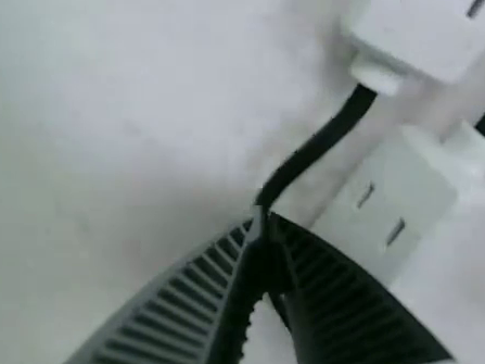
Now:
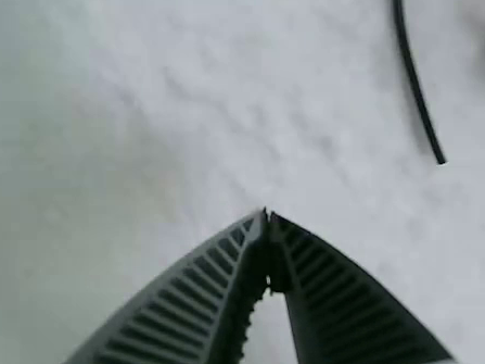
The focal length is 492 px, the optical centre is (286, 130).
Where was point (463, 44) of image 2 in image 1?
hidden
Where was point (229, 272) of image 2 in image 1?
on the gripper
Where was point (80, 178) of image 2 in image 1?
out of view
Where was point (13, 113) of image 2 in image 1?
out of view
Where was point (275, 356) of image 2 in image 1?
out of view
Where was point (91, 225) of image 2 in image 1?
out of view
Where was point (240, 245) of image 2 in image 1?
on the gripper
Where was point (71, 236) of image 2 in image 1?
out of view
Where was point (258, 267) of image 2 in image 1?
on the gripper
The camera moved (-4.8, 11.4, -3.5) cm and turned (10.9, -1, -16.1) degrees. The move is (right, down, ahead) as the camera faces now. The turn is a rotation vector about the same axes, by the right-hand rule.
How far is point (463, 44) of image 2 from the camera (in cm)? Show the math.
Same point in image 1: hidden, so can't triangulate
Estimated depth ~ 15.5 cm
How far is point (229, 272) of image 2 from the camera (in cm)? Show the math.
Same point in image 1: it moves with the camera, so can't triangulate
Estimated depth ~ 10.3 cm
